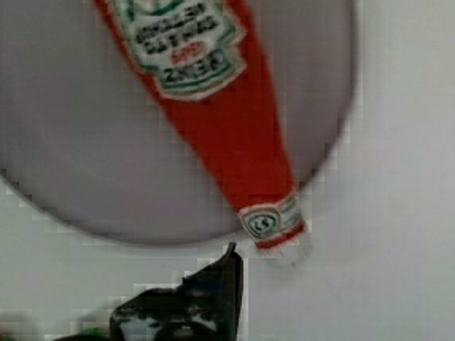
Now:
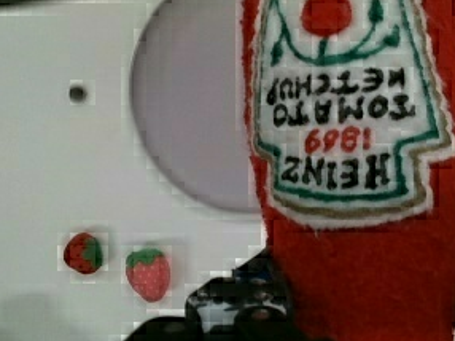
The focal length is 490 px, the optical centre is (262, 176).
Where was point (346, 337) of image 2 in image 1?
moved
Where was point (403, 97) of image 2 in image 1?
moved
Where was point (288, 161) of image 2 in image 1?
moved
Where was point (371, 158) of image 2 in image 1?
moved
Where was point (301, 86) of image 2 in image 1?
moved
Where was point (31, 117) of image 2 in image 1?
out of view
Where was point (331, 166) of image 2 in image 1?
moved
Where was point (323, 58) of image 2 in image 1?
moved
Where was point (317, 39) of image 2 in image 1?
moved
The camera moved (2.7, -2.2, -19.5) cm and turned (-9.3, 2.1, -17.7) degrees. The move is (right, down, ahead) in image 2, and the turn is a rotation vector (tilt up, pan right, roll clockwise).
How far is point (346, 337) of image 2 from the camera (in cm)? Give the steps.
Same point in image 1: it moved, so can't triangulate
Estimated depth ≈ 14.1 cm
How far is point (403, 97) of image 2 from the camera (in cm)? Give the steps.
Same point in image 1: it moved, so can't triangulate
Estimated depth ≈ 13.1 cm
